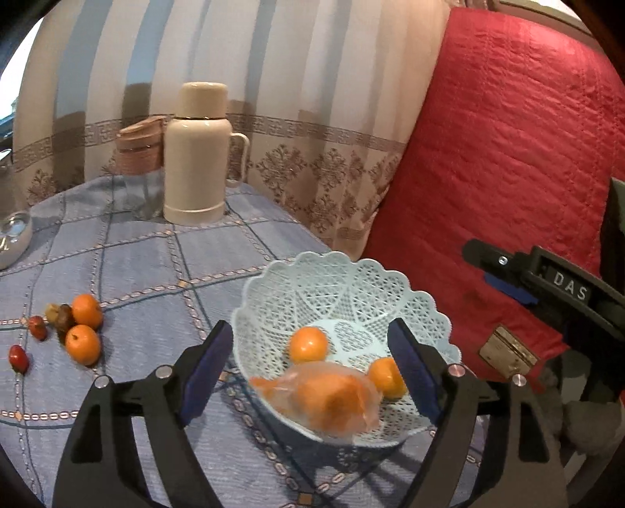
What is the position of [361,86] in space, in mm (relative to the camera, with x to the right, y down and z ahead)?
(177, -583, 652)

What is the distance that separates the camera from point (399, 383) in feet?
0.568

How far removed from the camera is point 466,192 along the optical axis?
79.4cm

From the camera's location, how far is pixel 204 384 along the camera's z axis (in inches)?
3.02

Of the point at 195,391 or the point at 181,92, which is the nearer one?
the point at 195,391

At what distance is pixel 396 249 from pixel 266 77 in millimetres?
872

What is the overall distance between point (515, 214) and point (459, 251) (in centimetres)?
28.5

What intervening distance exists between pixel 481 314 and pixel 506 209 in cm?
41.9

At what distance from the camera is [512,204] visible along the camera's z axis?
649mm

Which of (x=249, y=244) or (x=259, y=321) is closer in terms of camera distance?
(x=259, y=321)

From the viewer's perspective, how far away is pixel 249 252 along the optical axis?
0.347 m

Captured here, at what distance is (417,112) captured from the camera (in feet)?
2.951

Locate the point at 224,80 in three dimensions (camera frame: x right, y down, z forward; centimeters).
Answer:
(-21.3, -44.3, 45.3)

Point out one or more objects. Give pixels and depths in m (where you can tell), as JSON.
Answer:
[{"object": "pink-lidded jar", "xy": [140, 156], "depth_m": 0.290}, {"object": "cream thermos", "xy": [197, 156], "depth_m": 0.326}, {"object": "pale blue lattice basket", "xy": [343, 280], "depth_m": 0.291}, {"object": "red quilted cover", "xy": [507, 156]}, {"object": "glass dish", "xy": [13, 238]}]

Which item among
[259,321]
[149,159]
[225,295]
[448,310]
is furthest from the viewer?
[448,310]

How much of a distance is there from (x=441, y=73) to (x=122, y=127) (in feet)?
4.258

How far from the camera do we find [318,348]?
20.2cm

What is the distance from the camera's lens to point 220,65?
41.3 centimetres
